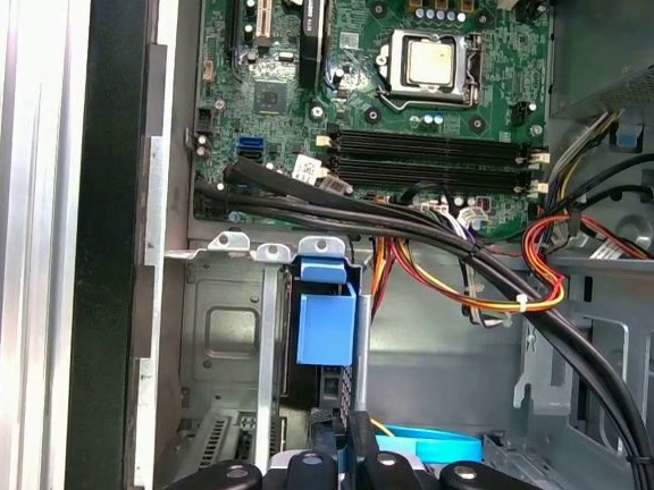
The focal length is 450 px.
How far away does point (15, 35) sit from the point where this was shot? (in cm) Round it. Answer: Approx. 30 centimetres.
Compared with point (647, 177), is point (488, 269) closer to the camera? Answer: Yes.
how far between point (43, 83) and point (89, 113)
(in cm) Round it. Answer: Approx. 22 centimetres.
